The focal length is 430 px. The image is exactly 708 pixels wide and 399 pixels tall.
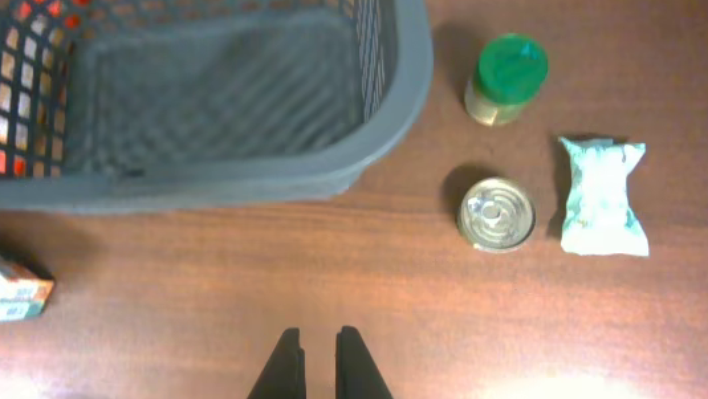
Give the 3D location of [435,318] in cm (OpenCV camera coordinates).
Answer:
(8.7, 12.8, 47.2)

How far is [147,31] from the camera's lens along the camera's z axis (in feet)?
1.711

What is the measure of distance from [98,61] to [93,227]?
21.2 centimetres

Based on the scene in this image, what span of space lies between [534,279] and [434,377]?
0.149 m

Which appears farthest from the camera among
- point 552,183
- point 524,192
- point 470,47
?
point 470,47

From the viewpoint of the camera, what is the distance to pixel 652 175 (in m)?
0.486

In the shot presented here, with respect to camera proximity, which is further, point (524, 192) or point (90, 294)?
point (90, 294)

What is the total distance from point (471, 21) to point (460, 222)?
25.3 centimetres

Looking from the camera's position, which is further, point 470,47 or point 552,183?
point 470,47

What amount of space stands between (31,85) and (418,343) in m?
0.507

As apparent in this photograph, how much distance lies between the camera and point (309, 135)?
19.29 inches

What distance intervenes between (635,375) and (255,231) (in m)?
0.424

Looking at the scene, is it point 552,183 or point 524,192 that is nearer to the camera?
point 524,192

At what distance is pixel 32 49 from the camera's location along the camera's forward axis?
0.453 meters

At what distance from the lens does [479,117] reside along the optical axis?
0.492 metres

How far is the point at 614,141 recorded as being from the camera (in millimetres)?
495

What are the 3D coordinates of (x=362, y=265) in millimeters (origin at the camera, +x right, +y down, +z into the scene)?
(9, 74, 486)

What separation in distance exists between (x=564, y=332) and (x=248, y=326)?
33.7 centimetres

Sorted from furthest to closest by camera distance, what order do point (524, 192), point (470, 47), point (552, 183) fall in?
1. point (470, 47)
2. point (552, 183)
3. point (524, 192)

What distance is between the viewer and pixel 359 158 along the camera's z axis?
222 mm

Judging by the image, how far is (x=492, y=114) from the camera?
471 mm

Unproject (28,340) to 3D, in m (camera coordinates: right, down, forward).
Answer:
(-0.393, 0.170, 0.492)

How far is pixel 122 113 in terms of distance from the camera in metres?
0.509
